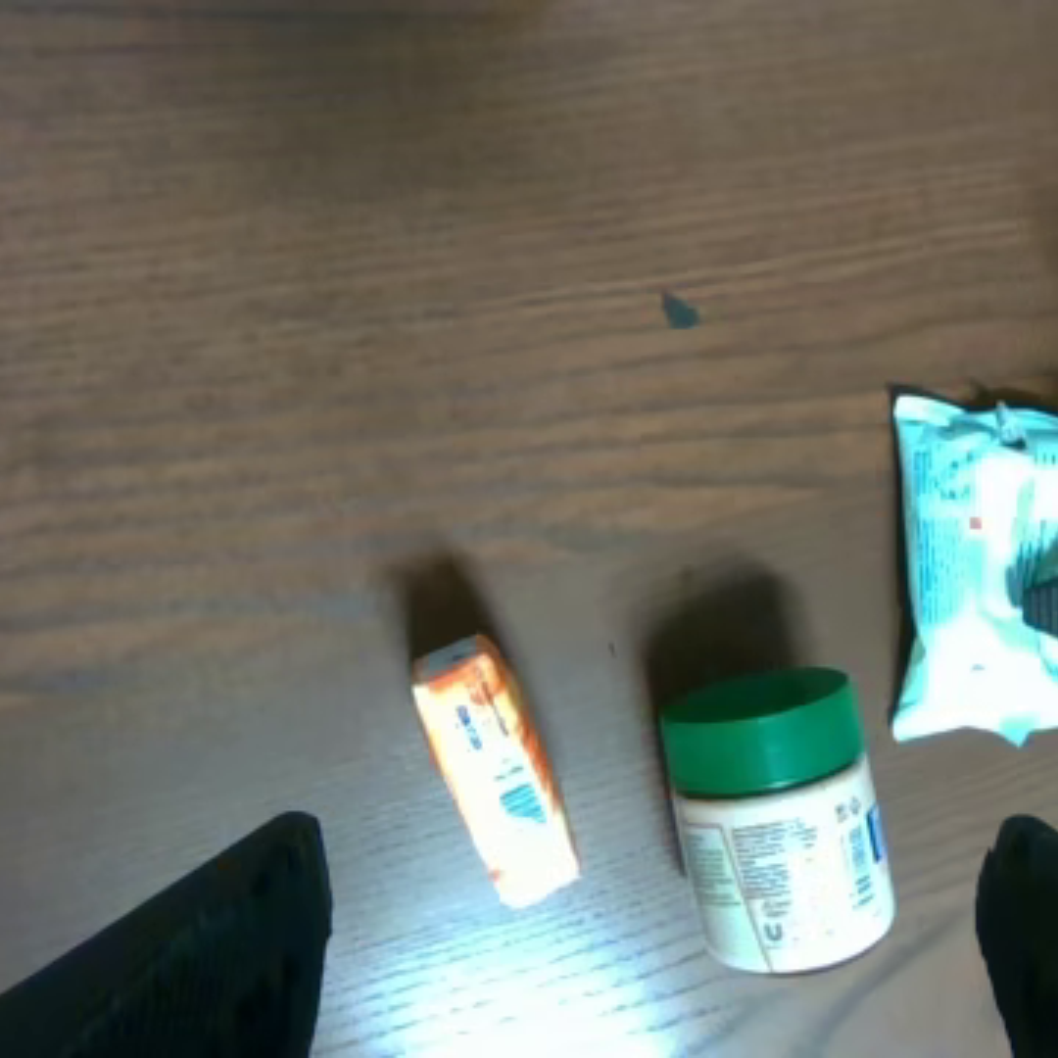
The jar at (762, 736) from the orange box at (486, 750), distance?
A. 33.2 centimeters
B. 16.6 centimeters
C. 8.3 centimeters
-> C.
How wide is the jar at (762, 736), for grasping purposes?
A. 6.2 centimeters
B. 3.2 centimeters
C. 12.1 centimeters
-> A.
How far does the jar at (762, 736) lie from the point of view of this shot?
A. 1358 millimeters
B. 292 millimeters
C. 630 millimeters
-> B.
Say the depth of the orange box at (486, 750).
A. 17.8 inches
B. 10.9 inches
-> B.
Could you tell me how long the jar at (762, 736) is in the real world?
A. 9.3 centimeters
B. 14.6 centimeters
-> A.
